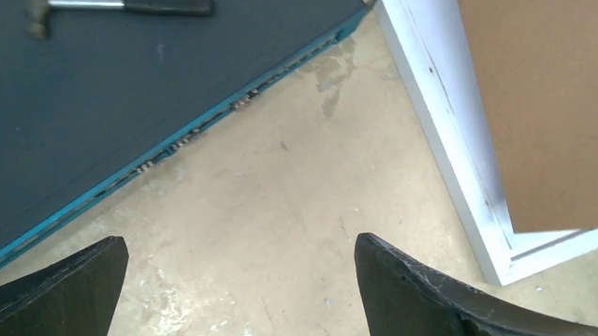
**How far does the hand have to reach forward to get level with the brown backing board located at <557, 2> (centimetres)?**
Approximately 21.2 centimetres

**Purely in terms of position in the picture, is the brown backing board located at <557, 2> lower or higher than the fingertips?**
Higher

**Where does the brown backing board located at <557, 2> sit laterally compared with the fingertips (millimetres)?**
Right: 228 millimetres

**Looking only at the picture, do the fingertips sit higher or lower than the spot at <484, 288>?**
Higher

